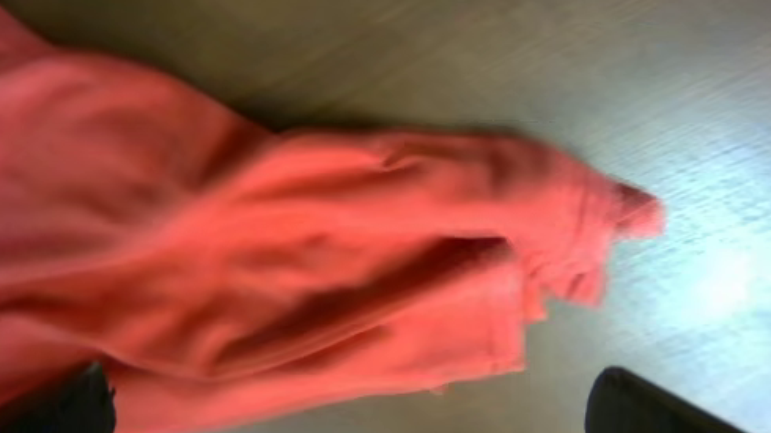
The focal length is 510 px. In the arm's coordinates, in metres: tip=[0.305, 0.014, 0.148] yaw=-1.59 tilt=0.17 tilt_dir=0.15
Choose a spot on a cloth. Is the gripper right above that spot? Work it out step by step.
Cloth: at (288, 273)
Spot straight below the gripper: (361, 192)
Gap right in the image: about -0.037 m
Gap up in the image: about -0.044 m
Image right, in the arm's axes = (cos(yaw), sin(yaw)) = (cos(-1.59), sin(-1.59)) = (-0.019, -1.000)
Image up, in the arm's axes = (-sin(yaw), cos(yaw)) = (1.000, -0.019)
Move = gap right * image right + gap up * image up = -0.037 * (-0.019, -1.000) + (-0.044) * (1.000, -0.019) = (-0.043, 0.038) m
Target = tip + move = (0.305, 0.014) + (-0.043, 0.038) = (0.262, 0.052) m
Distance to move = sqrt((-0.043)^2 + 0.038^2) = 0.057 m
Lined up (within 0.02 m)? 0.057 >= 0.02, so no
